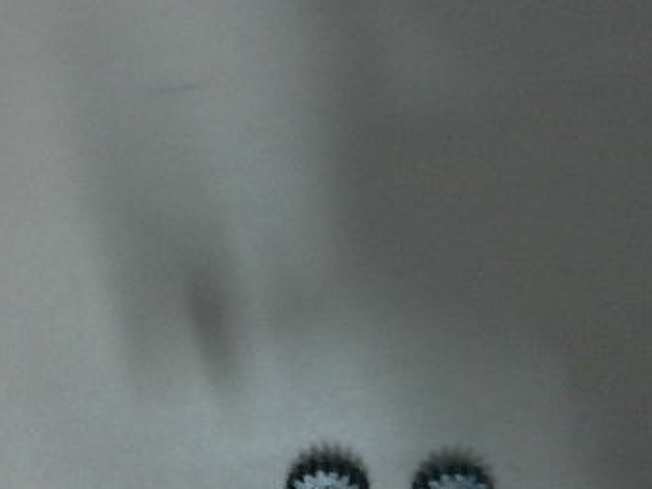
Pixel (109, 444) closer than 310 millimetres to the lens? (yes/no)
Yes.
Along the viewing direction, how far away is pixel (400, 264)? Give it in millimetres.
217
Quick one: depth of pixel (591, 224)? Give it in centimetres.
21.3
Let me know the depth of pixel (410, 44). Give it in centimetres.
21.1
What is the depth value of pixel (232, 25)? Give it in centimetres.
21.2
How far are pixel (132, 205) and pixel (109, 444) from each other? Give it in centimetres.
6.1
